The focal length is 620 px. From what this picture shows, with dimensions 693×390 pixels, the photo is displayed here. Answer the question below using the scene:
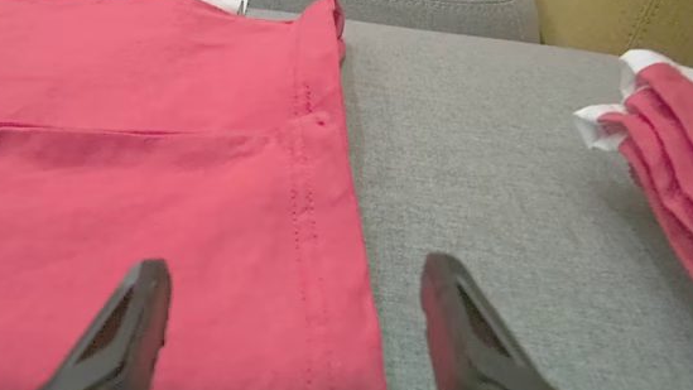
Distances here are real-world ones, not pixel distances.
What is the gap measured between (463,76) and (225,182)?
6.10 inches

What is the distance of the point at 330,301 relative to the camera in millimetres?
143

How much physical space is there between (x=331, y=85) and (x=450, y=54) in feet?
0.401

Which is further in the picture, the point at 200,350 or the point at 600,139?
the point at 600,139

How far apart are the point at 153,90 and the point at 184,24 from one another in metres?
0.061

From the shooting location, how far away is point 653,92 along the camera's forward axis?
0.213 metres

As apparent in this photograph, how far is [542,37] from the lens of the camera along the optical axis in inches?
22.59

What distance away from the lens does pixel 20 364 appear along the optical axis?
0.123 meters

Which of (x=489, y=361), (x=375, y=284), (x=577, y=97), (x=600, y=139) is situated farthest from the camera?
(x=577, y=97)

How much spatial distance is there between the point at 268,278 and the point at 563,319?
84 mm

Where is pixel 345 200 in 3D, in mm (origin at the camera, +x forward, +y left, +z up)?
(169, 1, -1)

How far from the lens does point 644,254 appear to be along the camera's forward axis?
0.205 meters

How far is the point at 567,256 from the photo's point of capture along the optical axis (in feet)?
0.646

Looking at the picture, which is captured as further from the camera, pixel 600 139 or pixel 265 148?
pixel 600 139

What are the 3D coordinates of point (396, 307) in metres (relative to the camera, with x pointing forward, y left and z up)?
(0.167, -0.013, -0.030)

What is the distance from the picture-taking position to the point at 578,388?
0.521 ft

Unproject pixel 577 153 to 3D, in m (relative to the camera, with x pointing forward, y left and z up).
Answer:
(0.248, -0.087, 0.016)

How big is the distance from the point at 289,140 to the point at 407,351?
73 mm

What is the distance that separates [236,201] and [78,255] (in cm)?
4.4

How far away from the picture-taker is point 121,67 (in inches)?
9.08

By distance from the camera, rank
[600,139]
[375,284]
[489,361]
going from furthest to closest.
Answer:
1. [600,139]
2. [375,284]
3. [489,361]

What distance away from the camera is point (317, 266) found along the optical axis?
0.498 feet

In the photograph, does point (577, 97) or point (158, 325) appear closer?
point (158, 325)
